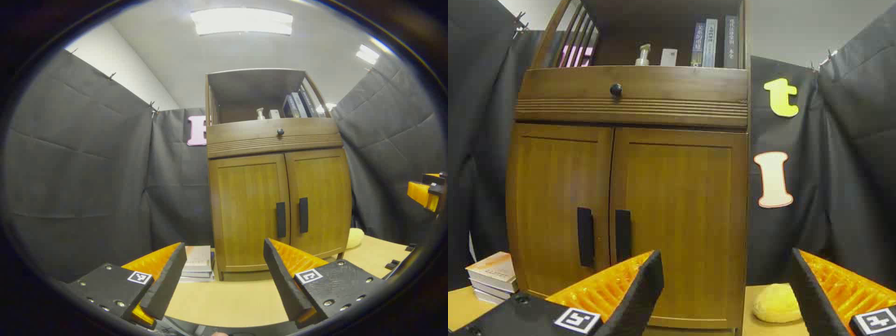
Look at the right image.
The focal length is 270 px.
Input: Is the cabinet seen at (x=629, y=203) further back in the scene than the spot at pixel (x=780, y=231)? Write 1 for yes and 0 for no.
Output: 0
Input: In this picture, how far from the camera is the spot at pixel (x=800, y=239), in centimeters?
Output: 114.9 centimeters
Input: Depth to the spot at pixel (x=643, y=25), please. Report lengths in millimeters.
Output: 926 millimeters
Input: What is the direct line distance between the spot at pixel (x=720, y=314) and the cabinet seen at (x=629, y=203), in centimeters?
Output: 36.4 centimeters
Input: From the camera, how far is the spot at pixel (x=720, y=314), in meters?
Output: 0.522 meters
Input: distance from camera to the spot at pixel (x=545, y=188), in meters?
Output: 0.599 meters
